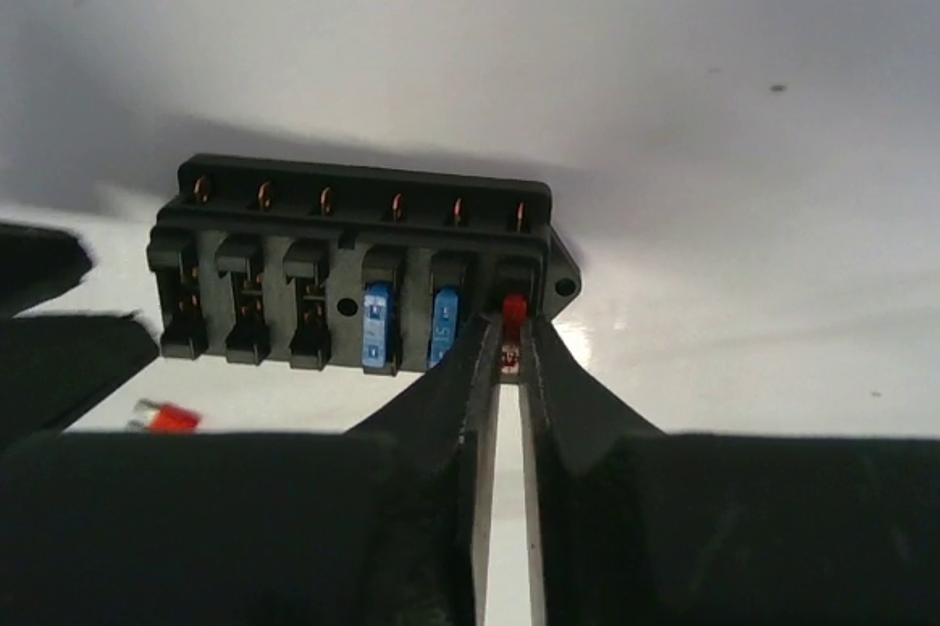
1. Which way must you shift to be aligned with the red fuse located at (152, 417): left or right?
Left
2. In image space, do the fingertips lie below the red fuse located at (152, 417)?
No
